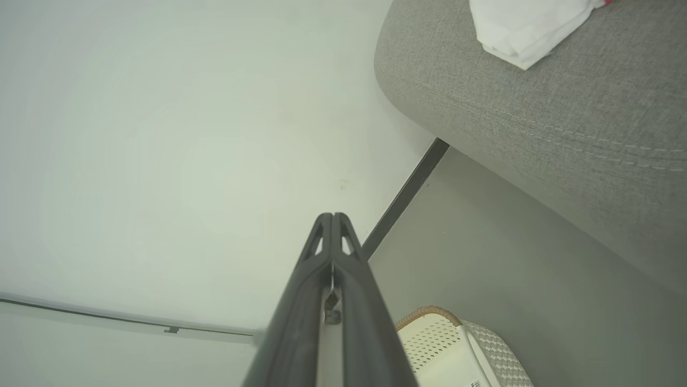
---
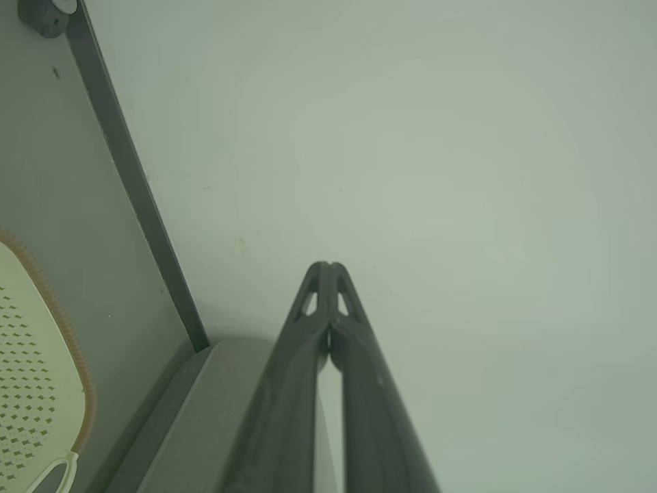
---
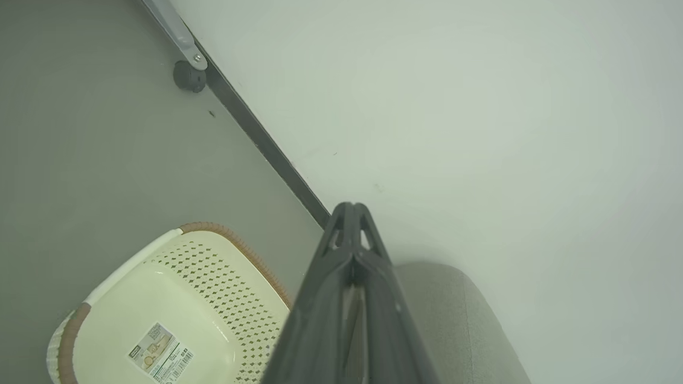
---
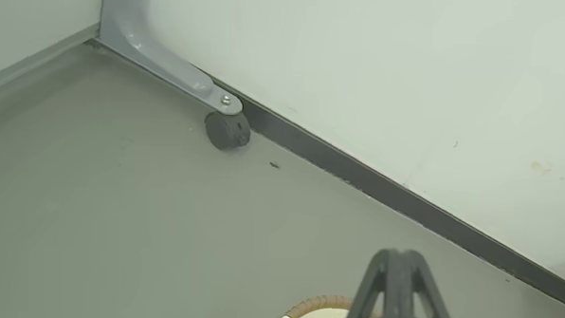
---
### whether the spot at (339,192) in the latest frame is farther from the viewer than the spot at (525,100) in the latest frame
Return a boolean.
true

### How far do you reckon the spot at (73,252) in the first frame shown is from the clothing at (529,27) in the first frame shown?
95.2 cm

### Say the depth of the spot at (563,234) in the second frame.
60.1 cm

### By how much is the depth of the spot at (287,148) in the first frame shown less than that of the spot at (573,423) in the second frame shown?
22.2 cm

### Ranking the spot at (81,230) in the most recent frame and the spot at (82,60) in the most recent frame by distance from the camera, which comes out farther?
the spot at (82,60) in the most recent frame

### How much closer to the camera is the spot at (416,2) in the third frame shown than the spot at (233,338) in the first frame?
39.6 cm

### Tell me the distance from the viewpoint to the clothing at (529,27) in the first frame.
15.7 cm

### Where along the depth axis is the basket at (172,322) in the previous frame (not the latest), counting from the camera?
45.4 cm

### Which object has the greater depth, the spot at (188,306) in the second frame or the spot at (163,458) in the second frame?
the spot at (188,306) in the second frame

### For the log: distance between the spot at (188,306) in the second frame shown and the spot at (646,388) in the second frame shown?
111.0 cm

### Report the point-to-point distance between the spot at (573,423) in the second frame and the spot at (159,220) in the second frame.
113.2 cm

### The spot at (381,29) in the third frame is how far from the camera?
54.8 cm

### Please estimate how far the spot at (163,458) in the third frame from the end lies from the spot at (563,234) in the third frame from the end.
81.4 cm

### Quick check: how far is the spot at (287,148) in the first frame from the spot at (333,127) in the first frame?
11.5 cm

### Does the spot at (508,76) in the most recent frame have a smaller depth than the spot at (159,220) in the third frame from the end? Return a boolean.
true

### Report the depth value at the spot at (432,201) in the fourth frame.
76.3 cm

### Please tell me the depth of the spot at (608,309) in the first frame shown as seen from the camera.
34.2 cm

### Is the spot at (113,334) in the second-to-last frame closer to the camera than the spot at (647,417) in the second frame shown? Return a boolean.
true

